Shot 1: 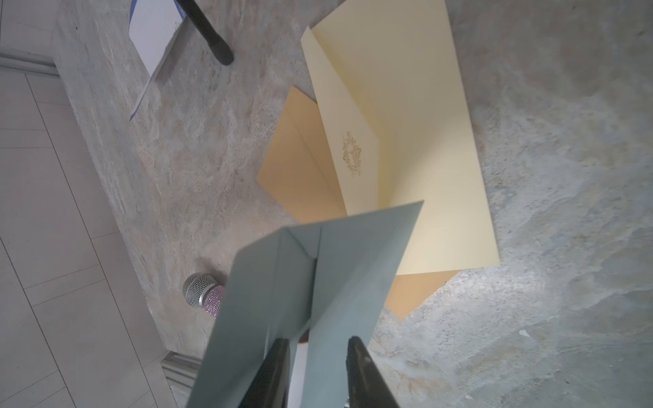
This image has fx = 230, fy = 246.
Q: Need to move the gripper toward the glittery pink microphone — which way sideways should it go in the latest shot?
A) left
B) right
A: A
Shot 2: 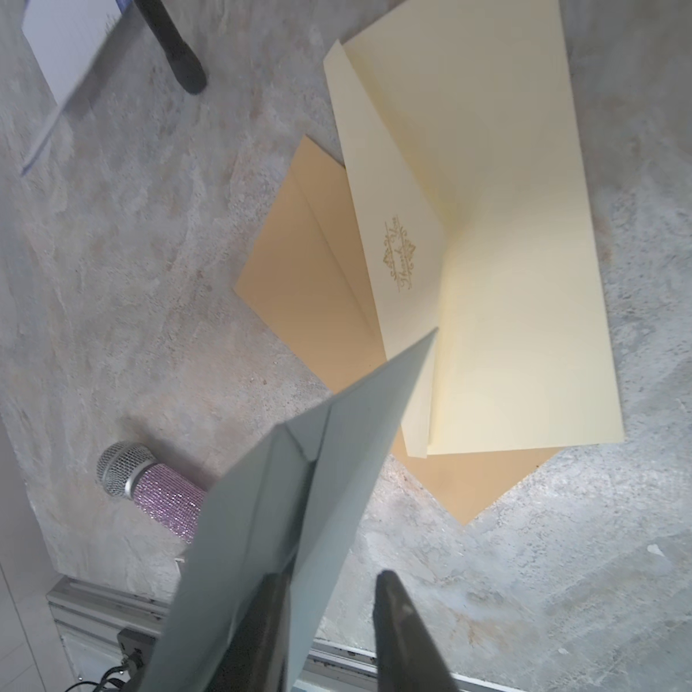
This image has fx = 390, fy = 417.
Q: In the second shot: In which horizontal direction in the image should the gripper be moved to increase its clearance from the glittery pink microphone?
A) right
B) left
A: A
